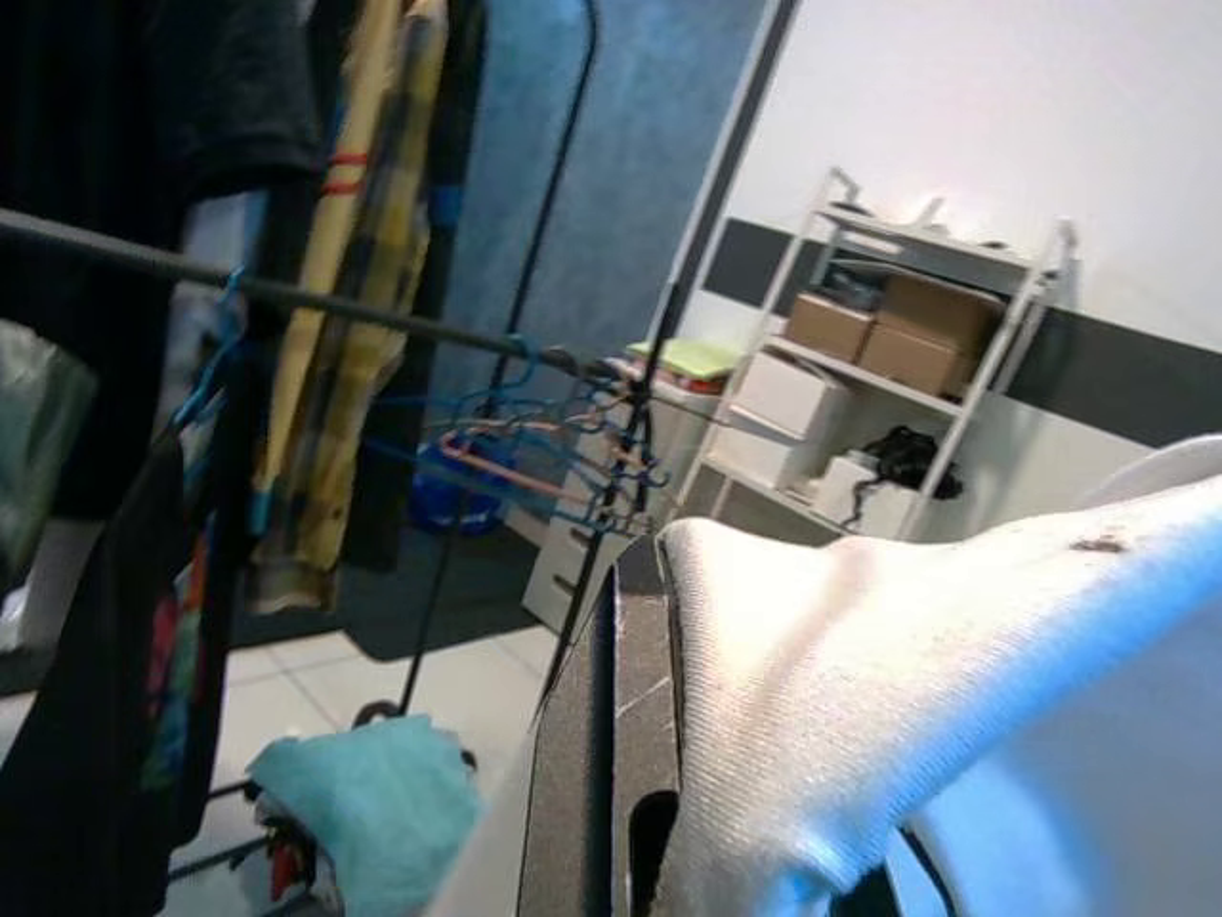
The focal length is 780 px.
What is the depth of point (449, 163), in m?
0.782
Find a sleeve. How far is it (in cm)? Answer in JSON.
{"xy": [235, 119], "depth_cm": 59.8}
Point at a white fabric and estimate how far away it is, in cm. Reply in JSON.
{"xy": [854, 669], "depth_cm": 6.5}
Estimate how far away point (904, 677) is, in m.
0.063
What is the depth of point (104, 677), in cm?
54.9
